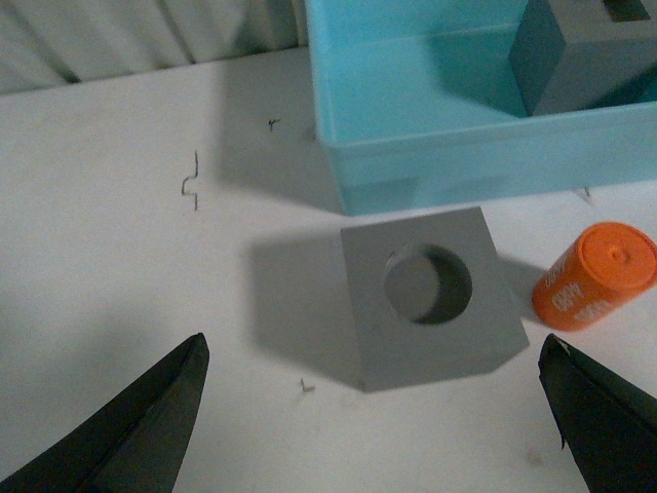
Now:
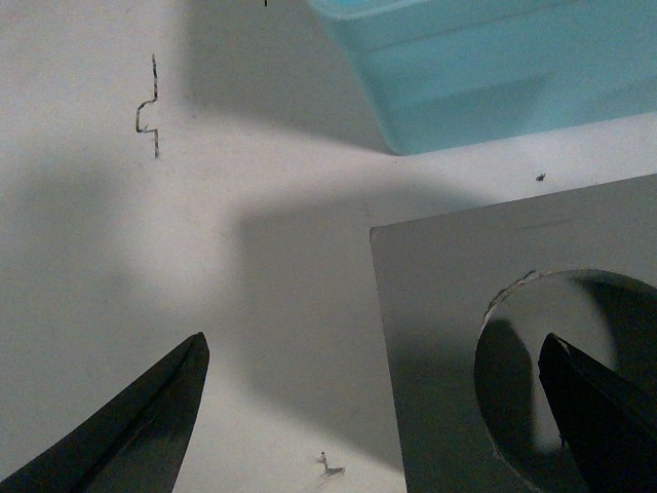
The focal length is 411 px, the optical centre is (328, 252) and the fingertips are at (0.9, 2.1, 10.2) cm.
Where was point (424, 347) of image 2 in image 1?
[363, 272]
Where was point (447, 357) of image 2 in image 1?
[372, 276]
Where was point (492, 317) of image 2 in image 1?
[391, 264]
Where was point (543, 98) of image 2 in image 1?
[418, 188]
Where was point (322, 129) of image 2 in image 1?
[305, 199]
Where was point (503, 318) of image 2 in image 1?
[396, 268]
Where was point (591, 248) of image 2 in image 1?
[428, 237]
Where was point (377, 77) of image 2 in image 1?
[341, 173]
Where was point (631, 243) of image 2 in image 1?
[446, 234]
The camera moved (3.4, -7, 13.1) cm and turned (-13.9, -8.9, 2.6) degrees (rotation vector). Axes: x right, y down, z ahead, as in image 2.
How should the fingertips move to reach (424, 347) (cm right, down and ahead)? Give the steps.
In image 1: (363, 272)
Lens distortion: small
Corrected for the turn = (363, 272) rotated by (13.9, 8.9, -2.6) degrees = (429, 167)
Shift in y = 167 - 347 = -180 px
Pixels from centre = 167 - 252 = -85 px
Depth = (focal length * move down - pixels from centre * move ahead) / shift = (411 * (-7) - (-85) * 13.1) / (-180) = (-2877 - (-1113.5)) / (-180) = -1763.5 / (-180) = 9.8 cm
Right of the camera = (x - centre x) * depth / focal length = (424 - 328) * 9.8 / 411 = 2.3 cm
Down from the camera = (y - centre y) * depth / focal length = (347 - 252) * 9.8 / 411 = 2.3 cm
From the fingertips = (right, down, depth) - fingertips = (2.3, 2.3, 9.8) - (0.9, 2.1, 10.2) = (1.4, 0.2, -0.4) cm
Between the fingers? yes
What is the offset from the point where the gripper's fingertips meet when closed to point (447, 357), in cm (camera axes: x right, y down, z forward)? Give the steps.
In image 1: (372, 276)
Lens distortion: small
Corrected for the turn = (372, 276) rotated by (13.9, 8.9, -2.6) degrees = (439, 171)
Shift in y = 171 - 357 = -186 px
Pixels from centre = 171 - 252 = -81 px
Depth = (focal length * move down - pixels from centre * move ahead) / shift = (411 * (-7) - (-81) * 13.1) / (-186) = (-2877 - (-1061.1)) / (-186) = -1815.9 / (-186) = 9.8 cm
Right of the camera = (x - centre x) * depth / focal length = (447 - 328) * 9.8 / 411 = 2.8 cm
Down from the camera = (y - centre y) * depth / focal length = (357 - 252) * 9.8 / 411 = 2.5 cm
From the fingertips = (right, down, depth) - fingertips = (2.8, 2.5, 9.8) - (0.9, 2.1, 10.2) = (1.9, 0.4, -0.4) cm
Between the fingers? yes
